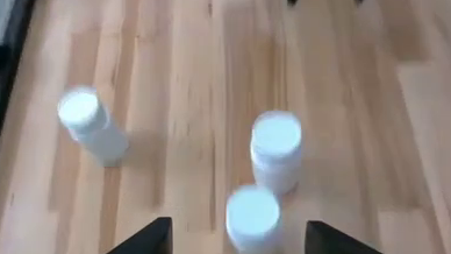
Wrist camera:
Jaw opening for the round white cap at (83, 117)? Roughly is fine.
That'd be about 4 centimeters.
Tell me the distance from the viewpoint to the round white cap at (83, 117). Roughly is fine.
31 centimeters.
